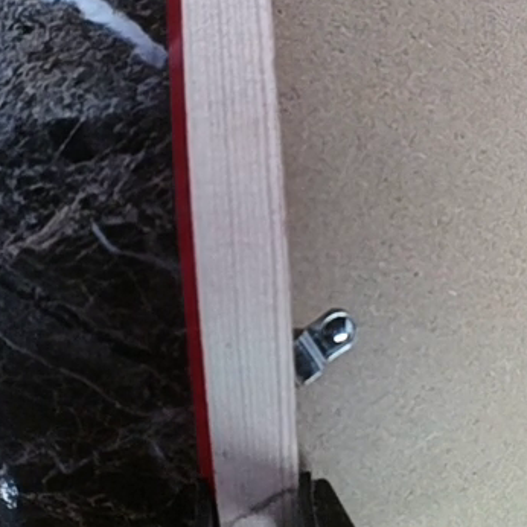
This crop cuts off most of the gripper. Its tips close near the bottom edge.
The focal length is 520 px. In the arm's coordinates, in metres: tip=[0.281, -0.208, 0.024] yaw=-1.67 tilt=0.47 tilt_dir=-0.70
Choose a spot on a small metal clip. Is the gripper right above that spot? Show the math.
Small metal clip: pixel (323, 338)
Going straight down, the gripper lands at: (243, 480)
Error right in the image: about 0.017 m
Error up in the image: about 0.030 m
Image right, in the arm's axes = (cos(yaw), sin(yaw)) = (cos(-1.67), sin(-1.67)) = (-0.099, -0.995)
Image up, in the arm's axes = (-sin(yaw), cos(yaw)) = (0.995, -0.099)
Move = error right * image right + error up * image up = 0.017 * (-0.099, -0.995) + 0.030 * (0.995, -0.099) = (0.028, -0.020) m
Target = tip + move = (0.281, -0.208) + (0.028, -0.020) = (0.309, -0.228) m
Distance to move = sqrt(0.028^2 + (-0.020)^2) = 0.034 m
Lined up (within 0.02 m)? 0.034 >= 0.02, so no
